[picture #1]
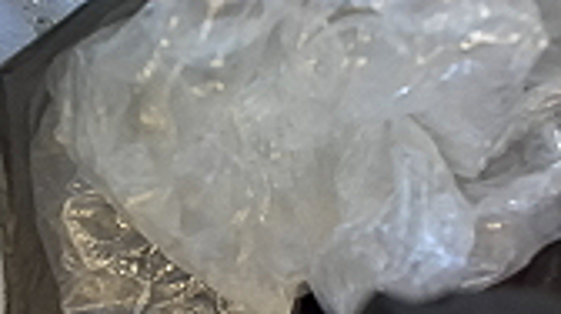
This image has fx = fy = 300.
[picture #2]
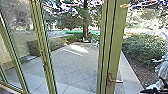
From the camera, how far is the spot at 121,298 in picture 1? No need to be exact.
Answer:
The range from the camera to the spot at 121,298 in picture 1 is 6 inches.
